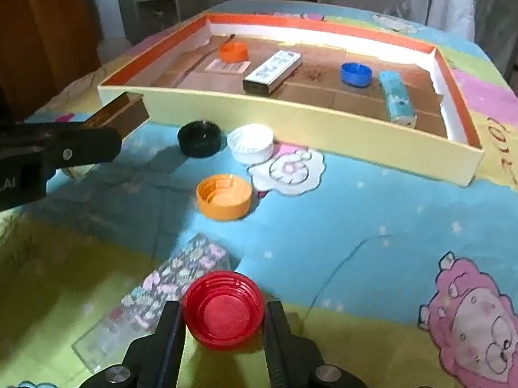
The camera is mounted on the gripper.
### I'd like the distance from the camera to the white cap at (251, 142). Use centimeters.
21.2 cm

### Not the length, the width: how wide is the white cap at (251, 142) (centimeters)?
3.0 cm

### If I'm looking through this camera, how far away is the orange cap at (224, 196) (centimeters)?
18.7 cm

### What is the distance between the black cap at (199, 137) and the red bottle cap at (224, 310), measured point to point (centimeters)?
13.4 cm

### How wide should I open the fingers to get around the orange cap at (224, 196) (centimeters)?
3.1 cm

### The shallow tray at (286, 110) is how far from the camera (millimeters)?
204 mm

